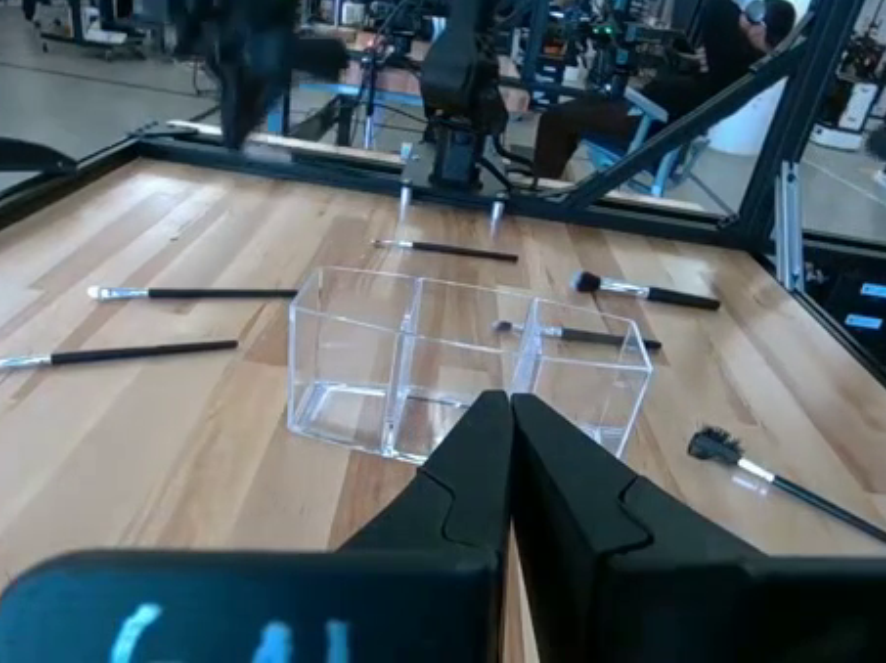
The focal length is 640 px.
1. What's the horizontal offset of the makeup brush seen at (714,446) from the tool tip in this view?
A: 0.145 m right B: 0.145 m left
A: 0.145 m right
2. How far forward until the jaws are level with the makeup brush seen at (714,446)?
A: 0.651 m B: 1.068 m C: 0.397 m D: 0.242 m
D: 0.242 m
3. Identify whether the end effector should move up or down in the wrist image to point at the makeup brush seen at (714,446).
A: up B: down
B: down
